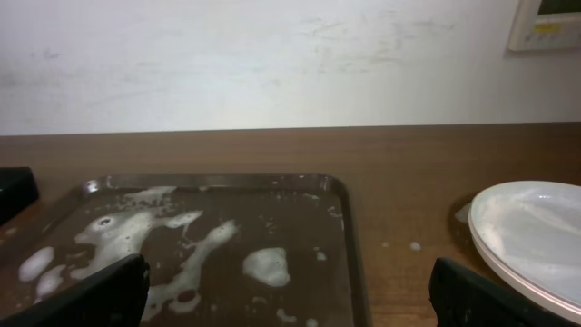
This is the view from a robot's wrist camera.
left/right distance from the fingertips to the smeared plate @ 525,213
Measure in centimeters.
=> Measured left/right from the fingertips, the smeared plate @ 525,213 sits 27.3 cm to the right.
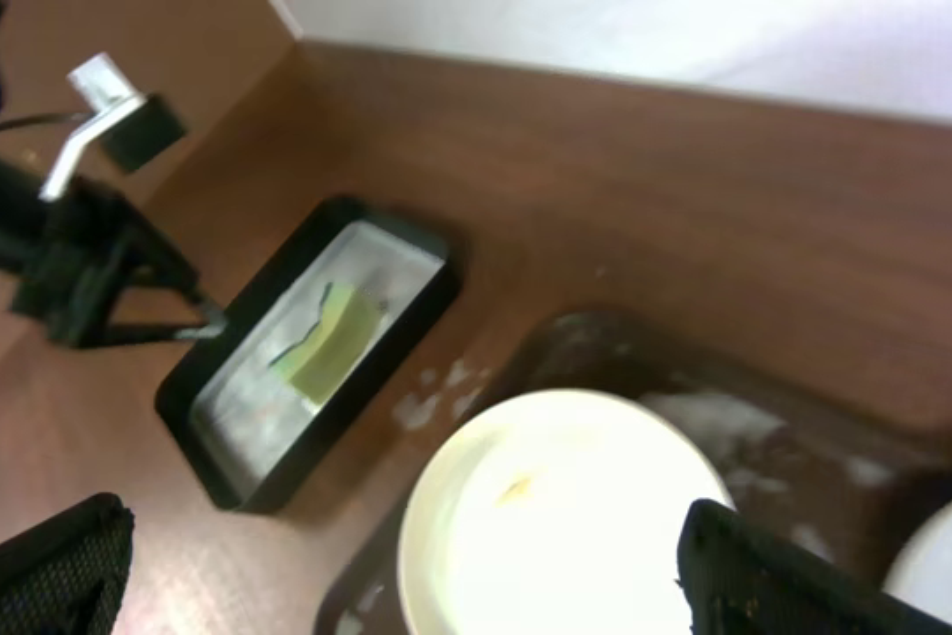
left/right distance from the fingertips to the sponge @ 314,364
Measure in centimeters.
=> Measured left/right from the fingertips, the sponge @ 314,364 sits 7.0 cm to the left.
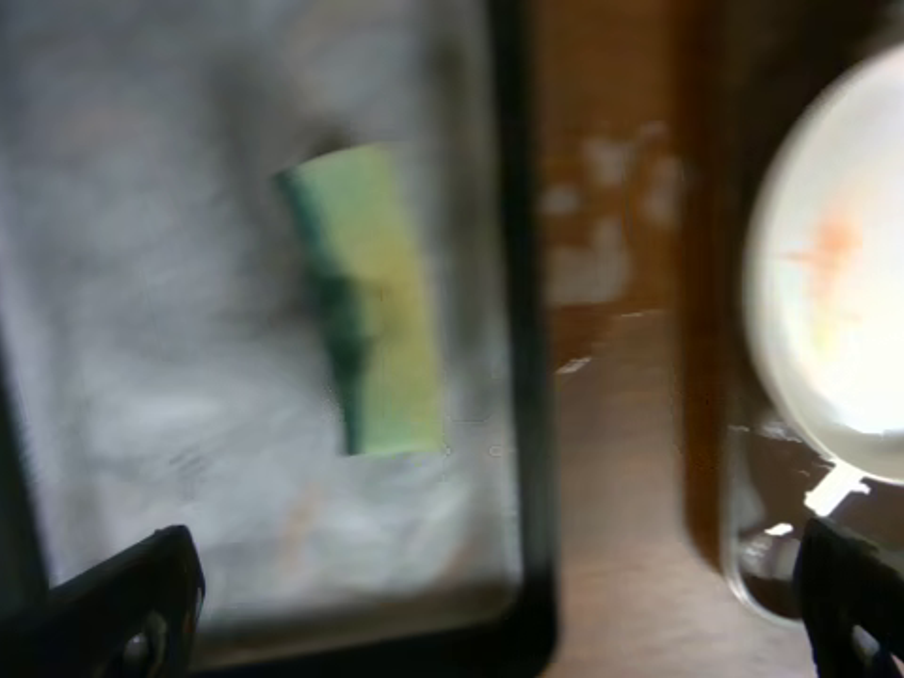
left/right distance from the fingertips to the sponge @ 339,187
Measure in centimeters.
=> Measured left/right from the fingertips, the sponge @ 339,187 sits 4.5 cm to the left.
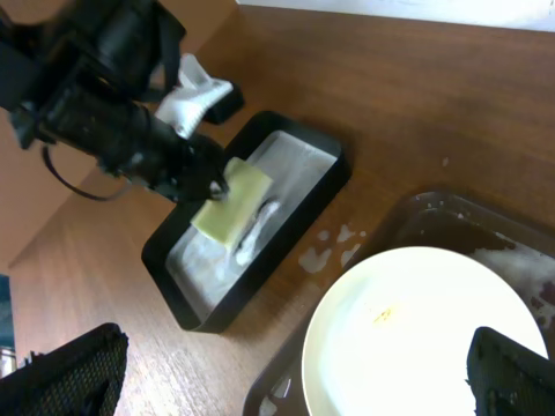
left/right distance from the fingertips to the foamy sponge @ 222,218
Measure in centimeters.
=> Measured left/right from the fingertips, the foamy sponge @ 222,218 sits 8.6 cm to the left.
